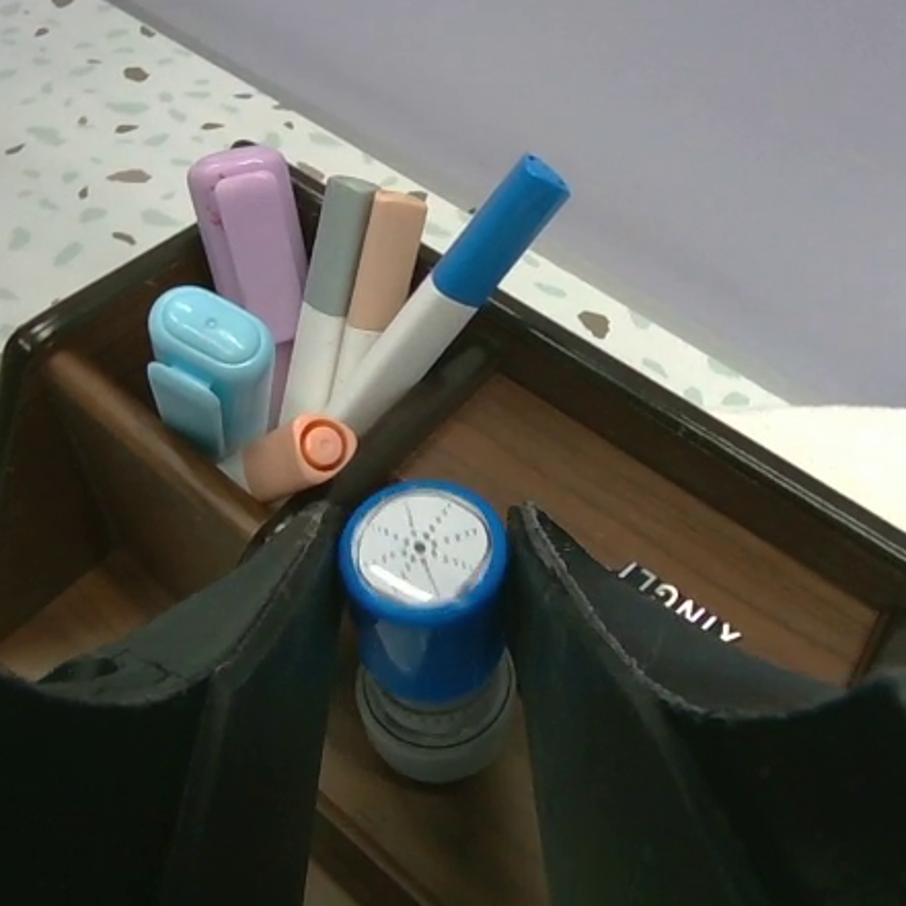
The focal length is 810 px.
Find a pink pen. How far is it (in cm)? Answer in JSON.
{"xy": [239, 187], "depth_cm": 18.1}
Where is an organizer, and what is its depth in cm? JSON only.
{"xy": [103, 520], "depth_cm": 22.3}
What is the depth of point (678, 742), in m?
0.050
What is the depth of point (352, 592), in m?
0.124
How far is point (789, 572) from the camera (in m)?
0.160
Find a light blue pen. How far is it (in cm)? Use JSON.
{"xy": [212, 370], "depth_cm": 14.3}
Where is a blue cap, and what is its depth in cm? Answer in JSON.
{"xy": [422, 555], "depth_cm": 12.4}
